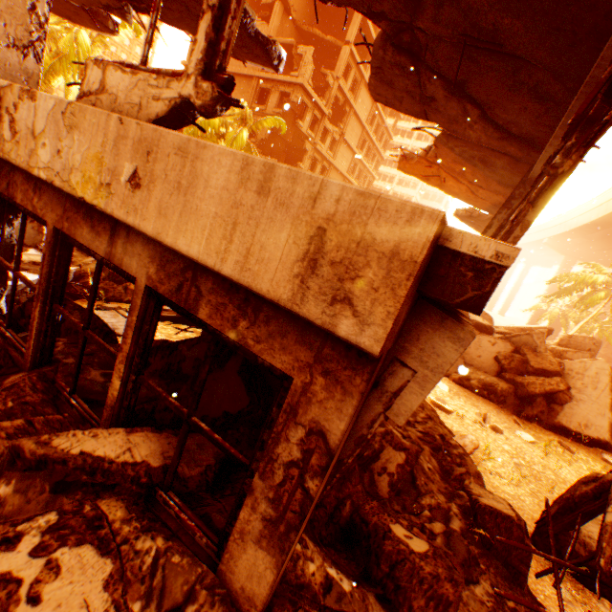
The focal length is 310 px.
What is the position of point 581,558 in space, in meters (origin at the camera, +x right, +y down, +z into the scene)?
(2.70, 2.47, 2.99)

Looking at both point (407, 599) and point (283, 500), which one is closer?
point (283, 500)

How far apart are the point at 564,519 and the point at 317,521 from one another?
322 centimetres

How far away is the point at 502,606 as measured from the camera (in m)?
3.02

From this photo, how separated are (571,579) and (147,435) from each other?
551 cm

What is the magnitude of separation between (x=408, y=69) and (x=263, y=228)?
4967 mm

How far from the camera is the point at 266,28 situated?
27.8 m

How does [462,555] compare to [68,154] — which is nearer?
[68,154]

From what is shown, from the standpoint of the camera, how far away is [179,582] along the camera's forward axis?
6.54 feet

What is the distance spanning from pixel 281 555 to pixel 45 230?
9554 millimetres

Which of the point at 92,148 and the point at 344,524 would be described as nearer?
the point at 92,148

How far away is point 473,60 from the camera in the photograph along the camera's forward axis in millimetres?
3895

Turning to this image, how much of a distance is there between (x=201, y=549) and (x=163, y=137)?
284cm

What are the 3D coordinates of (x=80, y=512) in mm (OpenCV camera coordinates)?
(-1460, 1336, 1983)

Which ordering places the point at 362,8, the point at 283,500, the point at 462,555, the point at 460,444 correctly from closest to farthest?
the point at 283,500 → the point at 462,555 → the point at 362,8 → the point at 460,444

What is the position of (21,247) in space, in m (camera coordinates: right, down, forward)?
(-3.09, -0.64, 3.32)

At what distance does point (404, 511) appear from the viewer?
3.67m

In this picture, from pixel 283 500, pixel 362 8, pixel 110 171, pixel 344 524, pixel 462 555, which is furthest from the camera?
pixel 362 8

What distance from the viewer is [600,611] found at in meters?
3.62

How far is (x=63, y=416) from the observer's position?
259cm

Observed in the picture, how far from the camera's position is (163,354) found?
3756 mm

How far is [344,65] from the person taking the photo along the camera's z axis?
29.9 metres

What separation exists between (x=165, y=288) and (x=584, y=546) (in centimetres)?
590
